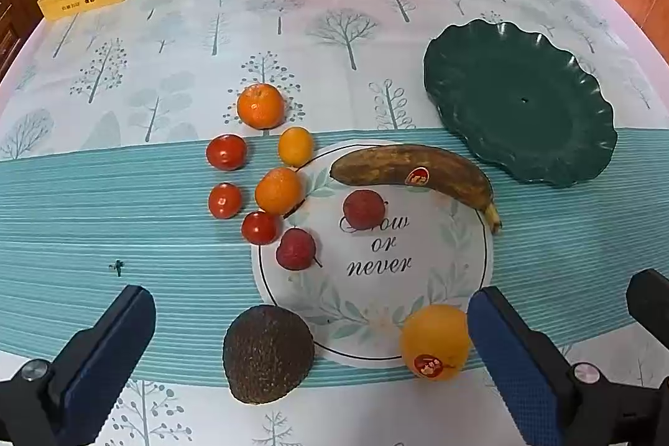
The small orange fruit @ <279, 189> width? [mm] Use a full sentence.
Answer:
Edge to edge, the small orange fruit @ <279, 189> spans 34 mm.
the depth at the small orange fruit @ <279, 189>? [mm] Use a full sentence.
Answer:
Relative to the camera, the small orange fruit @ <279, 189> sits at a depth of 303 mm.
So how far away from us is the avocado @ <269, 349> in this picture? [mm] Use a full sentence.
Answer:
The depth of the avocado @ <269, 349> is 219 mm.
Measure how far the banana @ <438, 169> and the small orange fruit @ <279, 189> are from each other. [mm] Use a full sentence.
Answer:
The segment joining the banana @ <438, 169> and the small orange fruit @ <279, 189> has a length of 133 mm.
